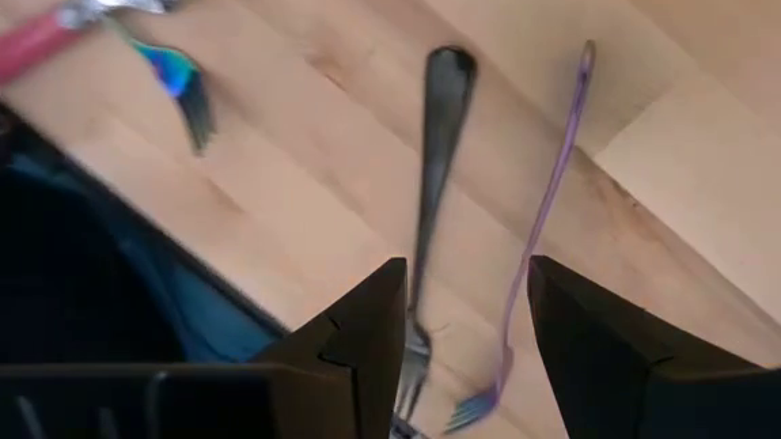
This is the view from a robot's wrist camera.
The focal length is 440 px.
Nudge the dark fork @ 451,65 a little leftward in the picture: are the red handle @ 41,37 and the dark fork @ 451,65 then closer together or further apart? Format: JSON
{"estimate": "closer together"}
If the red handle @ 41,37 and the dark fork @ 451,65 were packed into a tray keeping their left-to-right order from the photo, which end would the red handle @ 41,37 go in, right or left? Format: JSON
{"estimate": "left"}
